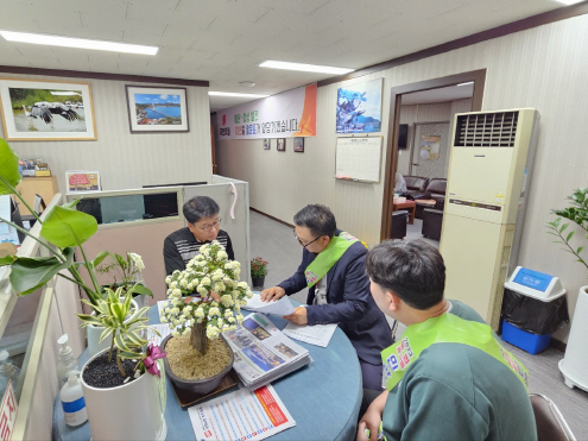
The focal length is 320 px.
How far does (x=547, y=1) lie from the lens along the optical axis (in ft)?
7.82

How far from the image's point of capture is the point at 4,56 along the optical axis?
125 inches

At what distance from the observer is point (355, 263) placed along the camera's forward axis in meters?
1.67

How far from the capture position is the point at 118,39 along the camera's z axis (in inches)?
111

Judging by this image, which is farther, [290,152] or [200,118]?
[290,152]

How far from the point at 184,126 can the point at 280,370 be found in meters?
4.44

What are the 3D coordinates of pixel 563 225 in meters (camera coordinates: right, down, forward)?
(1.80, 0.03, 2.36)

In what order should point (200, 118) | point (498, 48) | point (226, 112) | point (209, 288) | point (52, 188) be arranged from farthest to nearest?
point (226, 112)
point (200, 118)
point (52, 188)
point (498, 48)
point (209, 288)

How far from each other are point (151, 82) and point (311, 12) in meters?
3.00

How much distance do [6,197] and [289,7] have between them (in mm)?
2511

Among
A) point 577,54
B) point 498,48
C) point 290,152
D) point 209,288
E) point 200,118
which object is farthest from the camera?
point 290,152

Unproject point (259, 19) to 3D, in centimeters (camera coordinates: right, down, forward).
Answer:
(-28, -155, 248)

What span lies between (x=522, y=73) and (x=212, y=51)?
276cm

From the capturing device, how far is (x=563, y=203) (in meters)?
2.62

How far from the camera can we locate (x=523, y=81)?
2.77 metres

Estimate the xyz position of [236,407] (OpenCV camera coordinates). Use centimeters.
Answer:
(-18, 57, 98)

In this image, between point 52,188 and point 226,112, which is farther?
point 226,112

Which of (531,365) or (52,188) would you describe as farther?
(52,188)

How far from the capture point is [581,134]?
8.12 feet

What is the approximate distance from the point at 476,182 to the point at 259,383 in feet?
8.28

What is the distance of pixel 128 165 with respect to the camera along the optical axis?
4.48m

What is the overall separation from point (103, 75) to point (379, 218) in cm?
408

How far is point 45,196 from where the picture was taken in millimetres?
3578
